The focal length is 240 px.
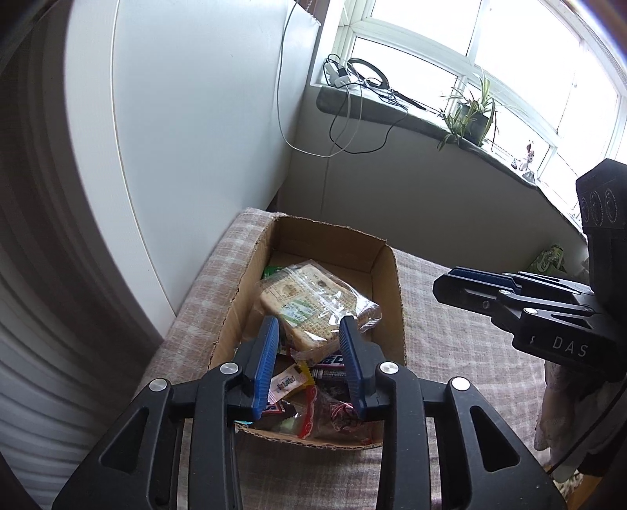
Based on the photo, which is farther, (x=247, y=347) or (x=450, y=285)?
(x=450, y=285)

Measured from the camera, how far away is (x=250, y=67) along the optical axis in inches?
9.62

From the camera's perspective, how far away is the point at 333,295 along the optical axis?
24.2cm

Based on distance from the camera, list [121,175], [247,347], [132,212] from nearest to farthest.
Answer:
[247,347] < [121,175] < [132,212]

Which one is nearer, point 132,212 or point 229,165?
point 132,212

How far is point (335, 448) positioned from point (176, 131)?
0.294m

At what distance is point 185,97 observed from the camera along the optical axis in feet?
0.524

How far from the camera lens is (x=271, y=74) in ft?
1.031

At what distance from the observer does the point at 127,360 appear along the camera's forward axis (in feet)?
1.024

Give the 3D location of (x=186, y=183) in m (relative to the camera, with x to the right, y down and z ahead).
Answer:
(-0.129, -0.082, 0.223)

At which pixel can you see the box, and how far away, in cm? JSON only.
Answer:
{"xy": [396, 298], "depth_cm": 26.3}

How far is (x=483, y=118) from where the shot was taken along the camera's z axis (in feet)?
1.648

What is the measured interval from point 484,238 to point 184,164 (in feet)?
3.161

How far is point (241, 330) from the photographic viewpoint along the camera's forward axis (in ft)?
0.827

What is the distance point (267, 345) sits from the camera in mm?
97

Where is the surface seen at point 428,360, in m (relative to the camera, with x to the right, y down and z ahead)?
(0.162, 0.135, 0.276)

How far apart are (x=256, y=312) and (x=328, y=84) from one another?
702mm

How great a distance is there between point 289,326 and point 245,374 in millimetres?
148
